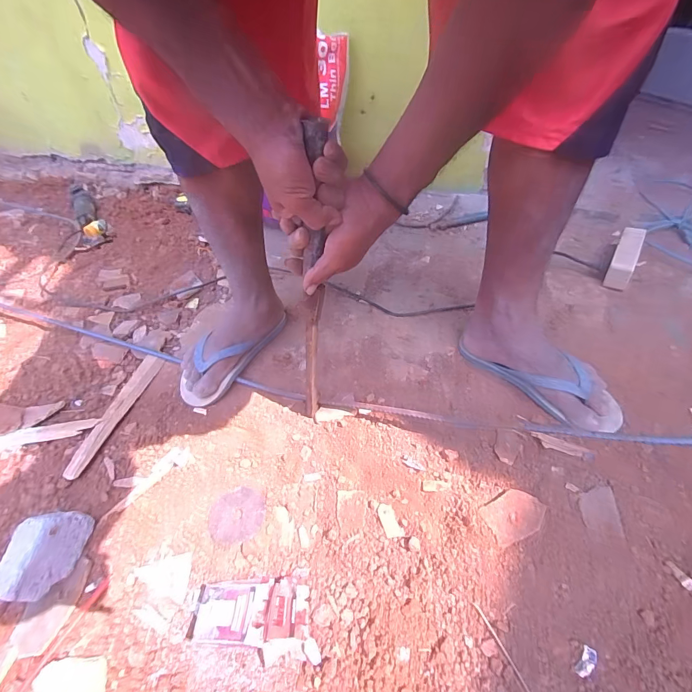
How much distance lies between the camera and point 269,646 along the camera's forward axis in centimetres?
40.0

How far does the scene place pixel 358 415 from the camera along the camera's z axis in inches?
24.12

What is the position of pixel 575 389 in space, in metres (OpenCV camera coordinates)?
(0.333, 0.063, 0.550)

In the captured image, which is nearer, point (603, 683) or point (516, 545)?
point (603, 683)

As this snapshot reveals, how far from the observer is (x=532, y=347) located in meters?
0.580

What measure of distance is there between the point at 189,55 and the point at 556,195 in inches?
16.75

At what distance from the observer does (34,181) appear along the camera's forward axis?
5.002 feet

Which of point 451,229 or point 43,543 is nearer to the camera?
point 43,543

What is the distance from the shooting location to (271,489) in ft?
1.777

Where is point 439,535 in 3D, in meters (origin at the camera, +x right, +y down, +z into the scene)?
(0.116, 0.235, 0.470)

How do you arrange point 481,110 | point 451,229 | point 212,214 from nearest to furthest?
point 481,110 < point 212,214 < point 451,229

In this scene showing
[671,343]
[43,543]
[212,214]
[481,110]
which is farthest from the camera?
[671,343]

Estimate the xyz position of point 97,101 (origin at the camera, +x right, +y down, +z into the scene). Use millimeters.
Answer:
(-813, -800, 1241)

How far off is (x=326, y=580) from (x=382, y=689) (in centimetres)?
11.6

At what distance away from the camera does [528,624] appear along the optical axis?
0.396m

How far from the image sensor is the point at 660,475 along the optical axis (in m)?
0.498

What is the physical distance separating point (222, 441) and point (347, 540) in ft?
0.834

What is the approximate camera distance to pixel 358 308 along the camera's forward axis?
805 mm

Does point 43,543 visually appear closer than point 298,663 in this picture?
No

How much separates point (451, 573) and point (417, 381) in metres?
0.300

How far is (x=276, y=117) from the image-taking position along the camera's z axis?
0.340 m

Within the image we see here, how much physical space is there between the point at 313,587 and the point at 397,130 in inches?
20.21

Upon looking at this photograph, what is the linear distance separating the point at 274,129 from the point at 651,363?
67.9cm
